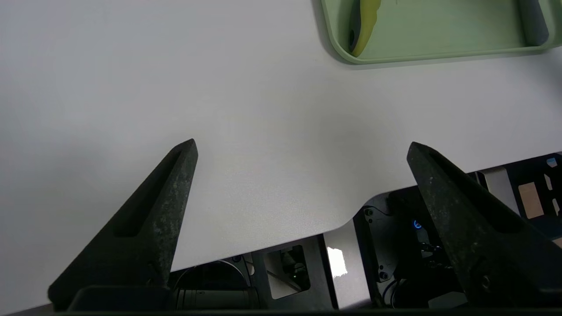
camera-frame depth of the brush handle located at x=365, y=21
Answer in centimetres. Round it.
29 centimetres
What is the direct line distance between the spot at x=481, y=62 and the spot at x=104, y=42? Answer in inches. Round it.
17 inches
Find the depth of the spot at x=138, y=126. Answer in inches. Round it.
10 inches
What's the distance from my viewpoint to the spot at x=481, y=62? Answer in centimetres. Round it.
37 centimetres
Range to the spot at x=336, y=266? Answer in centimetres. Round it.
38 centimetres
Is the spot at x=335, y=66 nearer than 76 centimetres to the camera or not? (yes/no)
yes
